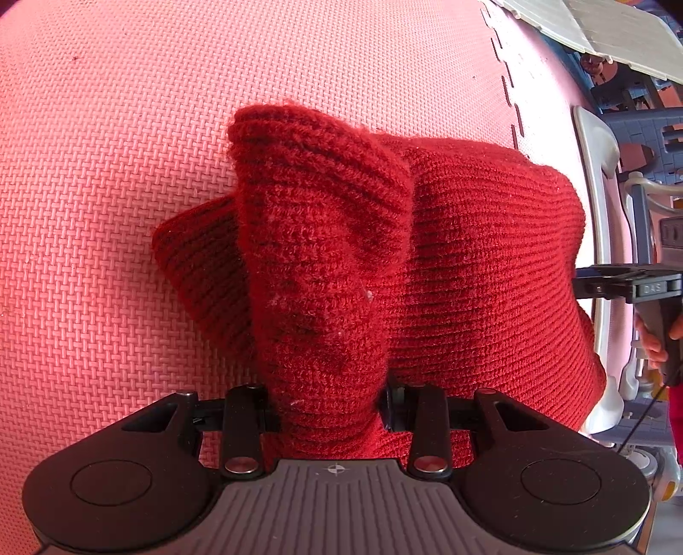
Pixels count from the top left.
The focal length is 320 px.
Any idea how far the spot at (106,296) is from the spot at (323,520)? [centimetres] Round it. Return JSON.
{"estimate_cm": 11}

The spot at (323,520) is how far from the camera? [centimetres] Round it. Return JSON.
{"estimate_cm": 4}

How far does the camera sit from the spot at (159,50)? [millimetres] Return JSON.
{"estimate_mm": 102}

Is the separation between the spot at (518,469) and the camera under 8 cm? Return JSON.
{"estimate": true}

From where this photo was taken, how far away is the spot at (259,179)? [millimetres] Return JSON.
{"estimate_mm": 72}

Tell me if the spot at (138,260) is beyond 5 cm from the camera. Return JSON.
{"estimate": true}

